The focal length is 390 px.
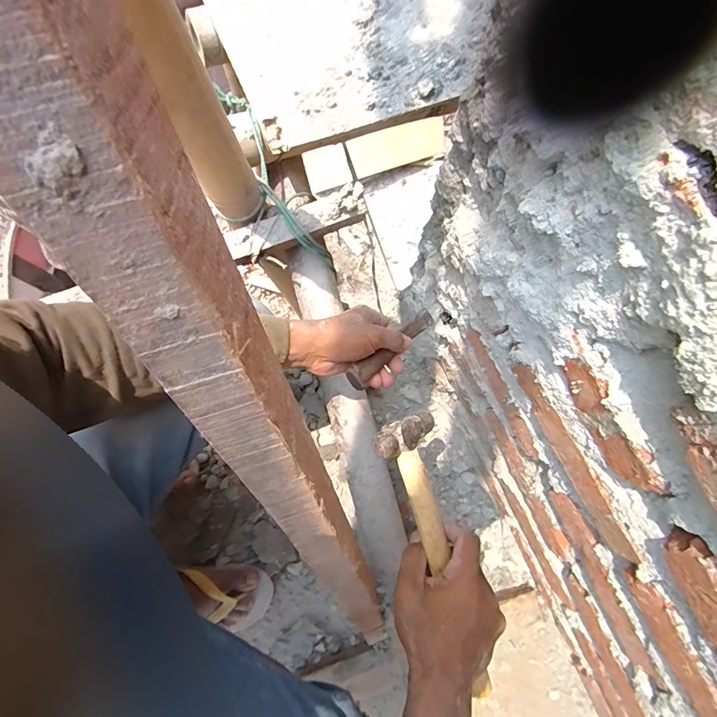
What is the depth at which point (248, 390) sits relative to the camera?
15.3 cm

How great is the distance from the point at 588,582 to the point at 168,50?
25.00 inches

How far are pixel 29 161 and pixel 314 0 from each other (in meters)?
0.618

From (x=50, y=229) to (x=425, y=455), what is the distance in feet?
2.176

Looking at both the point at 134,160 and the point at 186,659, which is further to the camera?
the point at 186,659

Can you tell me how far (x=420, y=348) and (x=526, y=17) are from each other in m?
0.475

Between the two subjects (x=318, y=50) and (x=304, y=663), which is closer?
(x=318, y=50)

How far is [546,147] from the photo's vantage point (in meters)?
0.219

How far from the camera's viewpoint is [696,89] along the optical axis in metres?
0.143

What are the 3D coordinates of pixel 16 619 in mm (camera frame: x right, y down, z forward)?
(-315, 240, 364)

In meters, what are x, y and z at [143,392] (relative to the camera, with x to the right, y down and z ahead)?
(-0.191, 0.031, 0.352)

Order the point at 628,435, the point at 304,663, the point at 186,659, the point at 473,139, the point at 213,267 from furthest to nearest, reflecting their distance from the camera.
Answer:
the point at 304,663 → the point at 186,659 → the point at 473,139 → the point at 628,435 → the point at 213,267

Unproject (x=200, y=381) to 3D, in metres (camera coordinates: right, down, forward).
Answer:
(-0.057, 0.008, 0.143)

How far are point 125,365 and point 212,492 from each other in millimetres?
419

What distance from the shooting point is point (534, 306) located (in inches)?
11.31

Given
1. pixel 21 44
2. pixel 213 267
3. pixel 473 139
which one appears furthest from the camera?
pixel 473 139

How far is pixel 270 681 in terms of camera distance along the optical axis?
0.405 meters

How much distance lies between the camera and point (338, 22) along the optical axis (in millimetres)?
522

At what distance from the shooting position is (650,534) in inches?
11.40

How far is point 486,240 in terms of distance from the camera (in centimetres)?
32.6

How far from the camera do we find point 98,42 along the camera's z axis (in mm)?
86

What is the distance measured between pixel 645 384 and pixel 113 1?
0.293 metres
